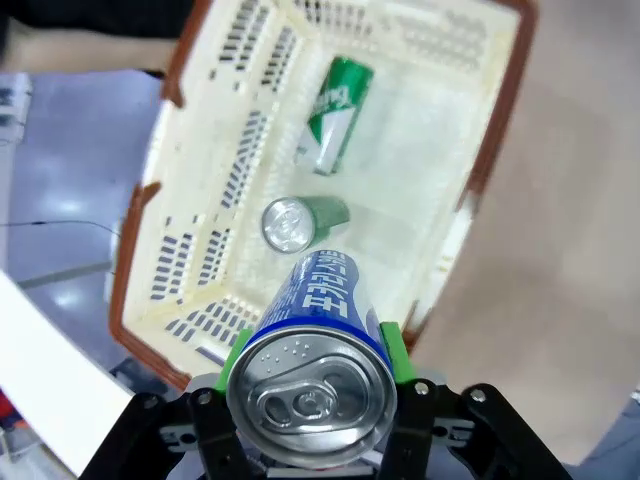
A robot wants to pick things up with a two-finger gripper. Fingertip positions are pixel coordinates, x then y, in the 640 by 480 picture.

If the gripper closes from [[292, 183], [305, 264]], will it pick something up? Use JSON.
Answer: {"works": true}

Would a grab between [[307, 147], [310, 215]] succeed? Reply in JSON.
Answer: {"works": false, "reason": "finger_hits_object"}

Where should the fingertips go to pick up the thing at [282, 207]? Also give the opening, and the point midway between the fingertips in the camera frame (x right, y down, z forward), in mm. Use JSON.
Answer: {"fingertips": [[293, 186], [307, 259]], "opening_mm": 71, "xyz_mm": [-17, -22, 344]}

